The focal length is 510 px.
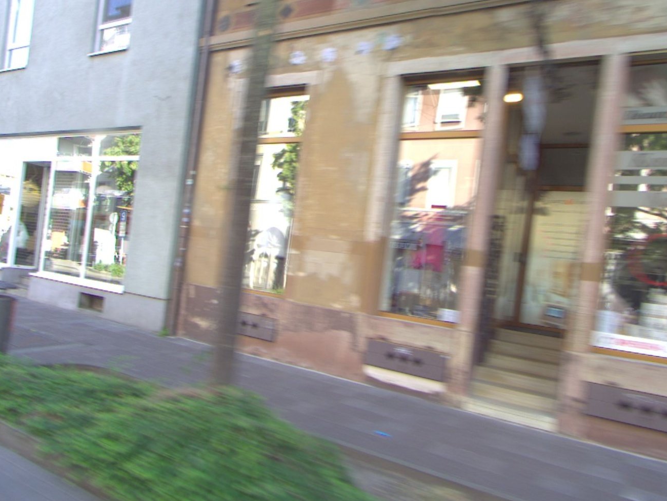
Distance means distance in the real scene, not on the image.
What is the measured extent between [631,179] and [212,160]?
223 inches

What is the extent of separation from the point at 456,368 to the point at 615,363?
5.18ft

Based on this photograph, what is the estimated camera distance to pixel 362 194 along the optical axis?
6.60 metres

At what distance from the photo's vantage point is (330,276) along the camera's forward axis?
6.73 metres

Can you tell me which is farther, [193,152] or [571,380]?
[193,152]

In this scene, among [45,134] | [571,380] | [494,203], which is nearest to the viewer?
[571,380]

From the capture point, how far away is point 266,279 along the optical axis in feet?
30.4

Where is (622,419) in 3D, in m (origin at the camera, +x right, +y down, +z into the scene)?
(2.76, 1.56, 4.85)

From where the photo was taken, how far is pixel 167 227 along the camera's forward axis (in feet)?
26.8

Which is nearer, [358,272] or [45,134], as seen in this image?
[358,272]

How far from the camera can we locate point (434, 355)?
5853mm

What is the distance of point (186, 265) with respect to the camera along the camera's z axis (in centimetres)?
804

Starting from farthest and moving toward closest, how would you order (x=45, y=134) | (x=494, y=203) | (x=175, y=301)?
(x=45, y=134) → (x=175, y=301) → (x=494, y=203)

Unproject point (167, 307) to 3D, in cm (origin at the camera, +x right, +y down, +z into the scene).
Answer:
(-268, 89, 808)

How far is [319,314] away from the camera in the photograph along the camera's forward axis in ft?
22.1

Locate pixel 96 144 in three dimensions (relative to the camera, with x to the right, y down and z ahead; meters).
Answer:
(-4.84, -2.07, 10.29)

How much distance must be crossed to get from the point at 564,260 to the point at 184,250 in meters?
6.09

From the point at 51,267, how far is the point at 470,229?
8592 mm

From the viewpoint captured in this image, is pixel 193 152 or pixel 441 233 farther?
pixel 193 152

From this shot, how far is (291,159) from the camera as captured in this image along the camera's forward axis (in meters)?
10.1

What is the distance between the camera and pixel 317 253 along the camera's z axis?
687 cm

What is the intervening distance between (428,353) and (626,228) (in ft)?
21.6

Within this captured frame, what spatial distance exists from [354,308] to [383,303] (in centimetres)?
43
